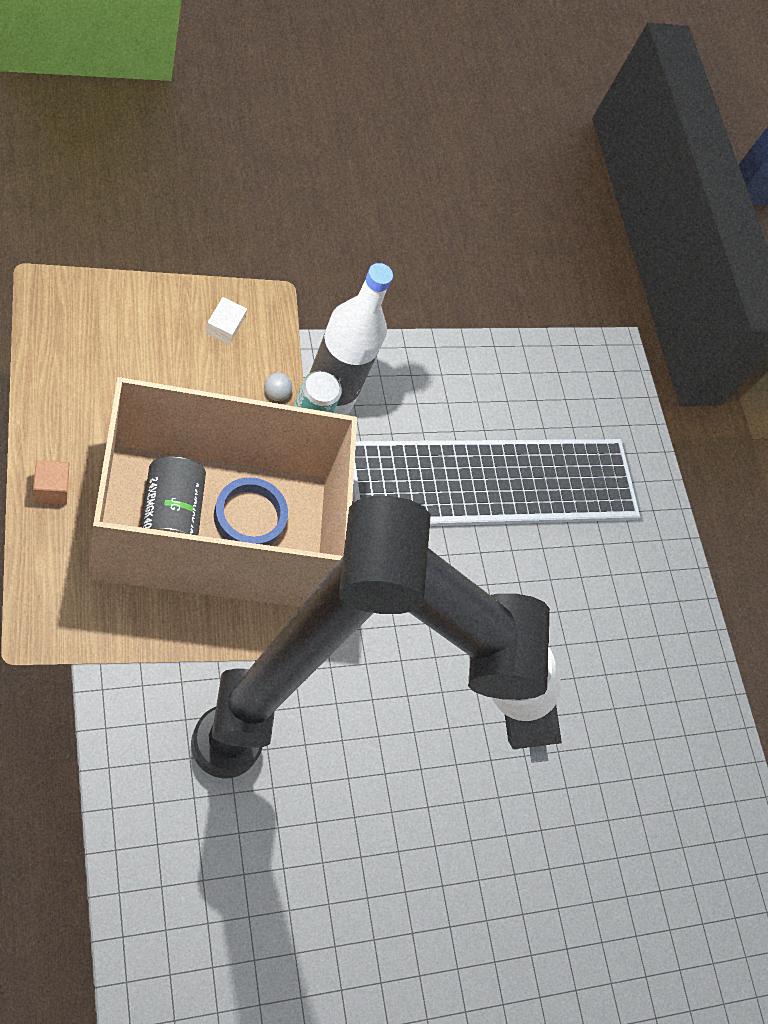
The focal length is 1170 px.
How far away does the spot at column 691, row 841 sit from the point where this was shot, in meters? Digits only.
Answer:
1.55
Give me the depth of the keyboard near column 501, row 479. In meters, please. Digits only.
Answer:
1.69
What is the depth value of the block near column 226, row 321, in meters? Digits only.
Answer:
1.67
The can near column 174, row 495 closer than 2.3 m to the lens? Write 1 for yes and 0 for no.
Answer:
1
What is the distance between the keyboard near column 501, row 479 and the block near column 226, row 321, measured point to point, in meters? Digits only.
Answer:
0.45
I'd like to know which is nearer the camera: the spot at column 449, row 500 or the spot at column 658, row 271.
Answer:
spot at column 449, row 500
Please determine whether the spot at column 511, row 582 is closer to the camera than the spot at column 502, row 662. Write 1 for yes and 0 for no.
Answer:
0
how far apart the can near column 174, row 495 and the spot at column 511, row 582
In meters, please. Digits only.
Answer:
0.49
